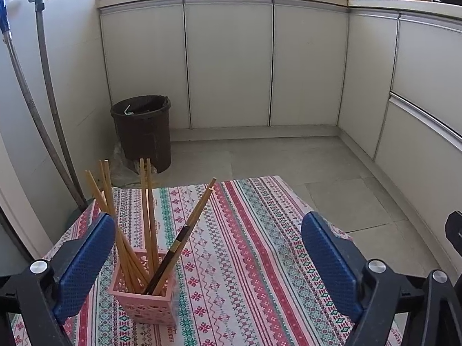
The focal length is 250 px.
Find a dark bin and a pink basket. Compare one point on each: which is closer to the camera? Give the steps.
Dark bin: at (140, 118), depth ≈ 92.9 cm
Pink basket: at (143, 309), depth ≈ 26.6 cm
Comparison: 26.6 < 92.9
Closer to the camera: pink basket
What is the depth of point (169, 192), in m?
0.556
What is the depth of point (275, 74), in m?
1.135
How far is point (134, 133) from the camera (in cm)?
96.1
